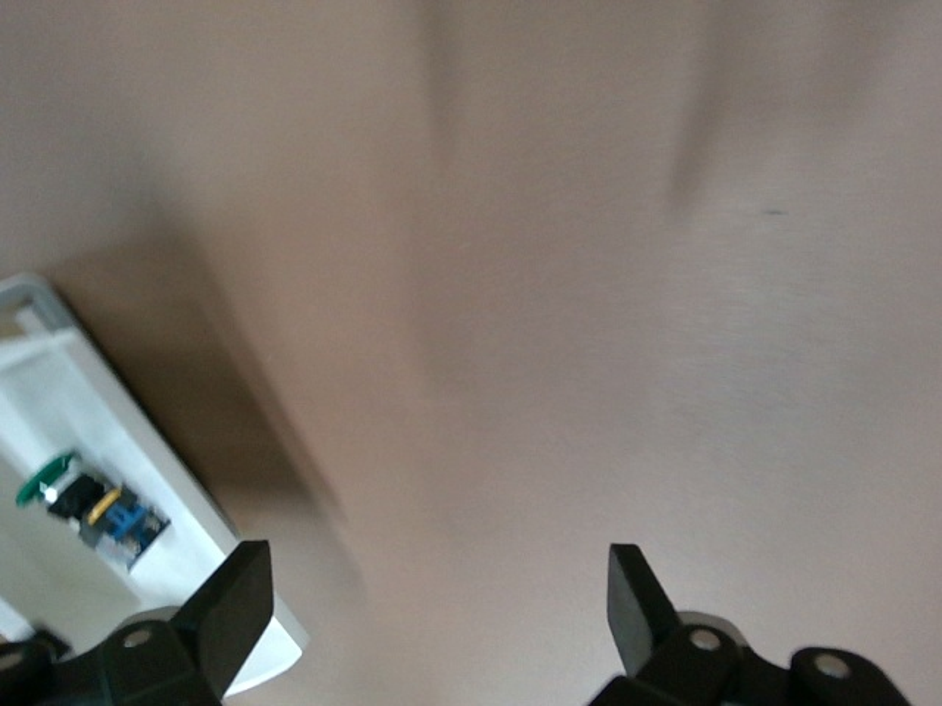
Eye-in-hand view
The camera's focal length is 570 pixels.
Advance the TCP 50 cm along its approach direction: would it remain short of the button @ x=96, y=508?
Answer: nope
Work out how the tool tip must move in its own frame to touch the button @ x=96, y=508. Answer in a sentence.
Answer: Move 26.5 cm left, 6.7 cm down and 24.0 cm forward.
